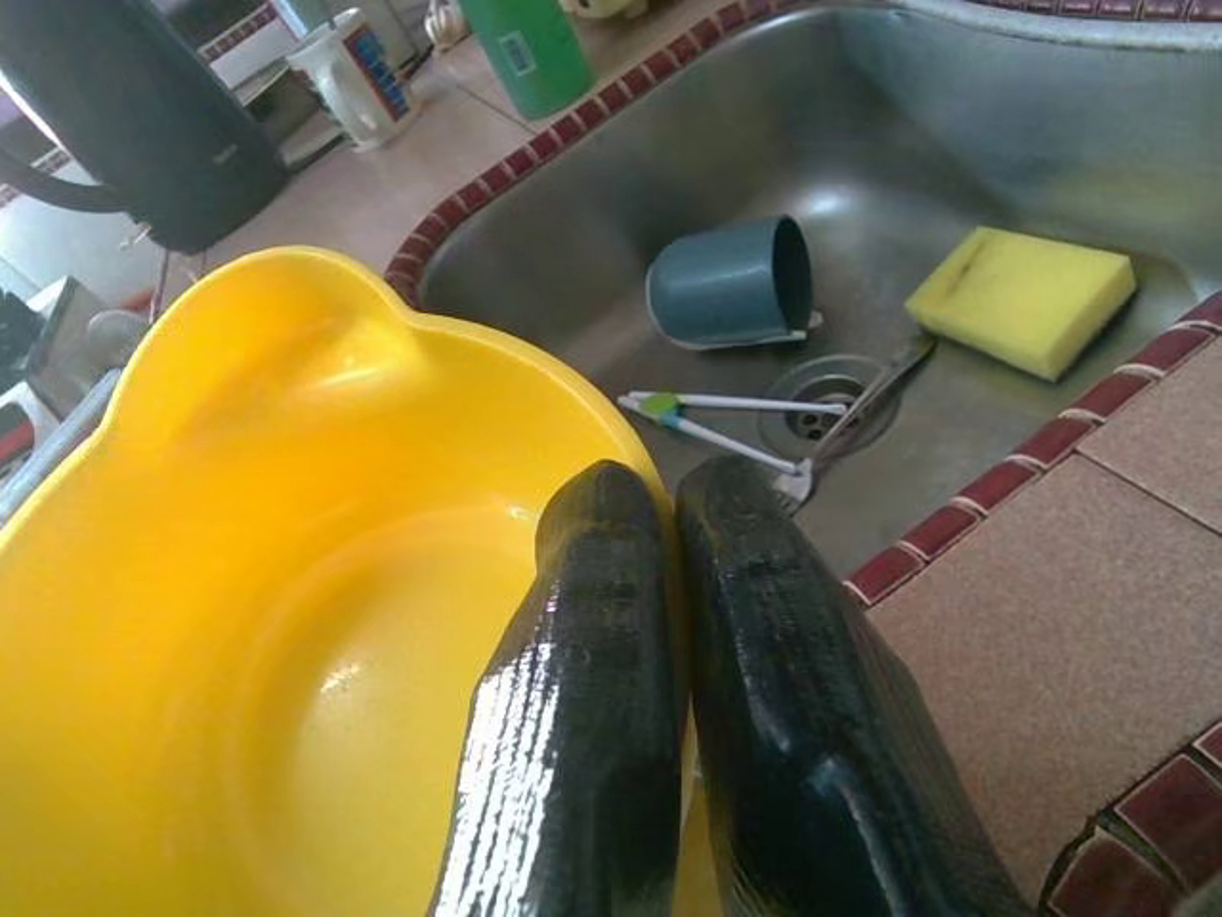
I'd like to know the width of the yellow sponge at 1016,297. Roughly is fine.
9 centimeters
